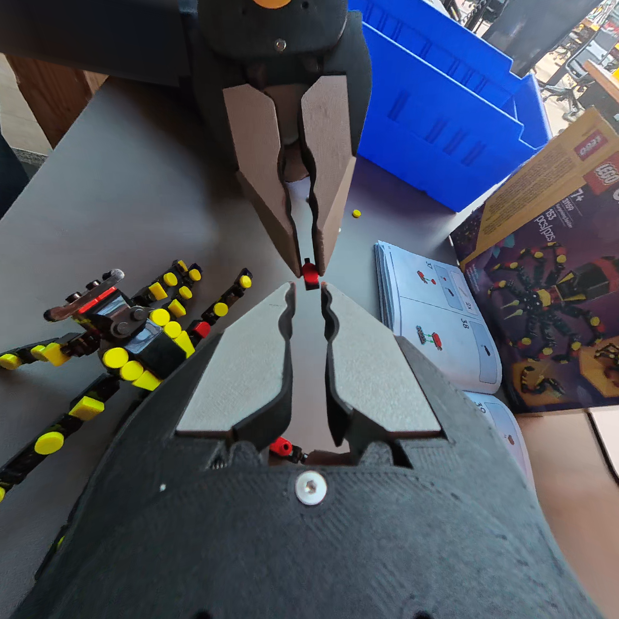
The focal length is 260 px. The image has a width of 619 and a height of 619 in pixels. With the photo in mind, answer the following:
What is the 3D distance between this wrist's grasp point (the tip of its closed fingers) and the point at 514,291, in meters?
0.19

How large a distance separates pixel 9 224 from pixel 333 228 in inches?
7.92

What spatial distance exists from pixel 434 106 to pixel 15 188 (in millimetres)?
362

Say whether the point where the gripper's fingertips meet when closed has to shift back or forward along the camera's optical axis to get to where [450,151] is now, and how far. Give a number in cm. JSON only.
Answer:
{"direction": "forward", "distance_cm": 12.6}

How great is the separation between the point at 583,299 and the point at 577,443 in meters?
0.14

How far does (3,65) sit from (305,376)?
196.3 centimetres

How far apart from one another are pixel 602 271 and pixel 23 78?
1267 millimetres

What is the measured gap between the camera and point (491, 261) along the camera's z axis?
0.25 metres

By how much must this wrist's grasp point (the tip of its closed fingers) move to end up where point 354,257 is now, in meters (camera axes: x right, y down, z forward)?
(0.043, -0.035, 0.091)

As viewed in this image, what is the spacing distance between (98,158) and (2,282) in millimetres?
117

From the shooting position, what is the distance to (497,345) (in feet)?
0.78

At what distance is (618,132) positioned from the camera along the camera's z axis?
142.1 centimetres

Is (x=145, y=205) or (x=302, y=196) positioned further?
(x=302, y=196)

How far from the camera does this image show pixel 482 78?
0.36 meters

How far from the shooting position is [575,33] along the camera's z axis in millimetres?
3584

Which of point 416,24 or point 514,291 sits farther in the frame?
point 416,24

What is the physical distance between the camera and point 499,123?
24.2 cm

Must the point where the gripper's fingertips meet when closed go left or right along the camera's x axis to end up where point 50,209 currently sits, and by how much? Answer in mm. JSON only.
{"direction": "left", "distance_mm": 173}

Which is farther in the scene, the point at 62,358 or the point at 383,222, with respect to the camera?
the point at 383,222

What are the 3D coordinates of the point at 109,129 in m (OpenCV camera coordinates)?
(-0.168, -0.151, 0.218)

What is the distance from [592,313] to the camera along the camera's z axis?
6.89 inches

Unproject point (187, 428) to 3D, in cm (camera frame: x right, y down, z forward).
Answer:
(-3.0, 2.9, 6.4)

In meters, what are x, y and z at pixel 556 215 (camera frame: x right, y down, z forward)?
(0.191, -0.073, 0.201)

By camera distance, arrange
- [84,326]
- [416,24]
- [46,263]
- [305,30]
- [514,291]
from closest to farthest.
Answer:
[84,326] < [305,30] < [46,263] < [514,291] < [416,24]

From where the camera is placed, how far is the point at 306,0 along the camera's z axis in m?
0.13

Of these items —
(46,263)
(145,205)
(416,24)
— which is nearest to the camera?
(46,263)

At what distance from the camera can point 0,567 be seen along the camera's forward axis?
105mm
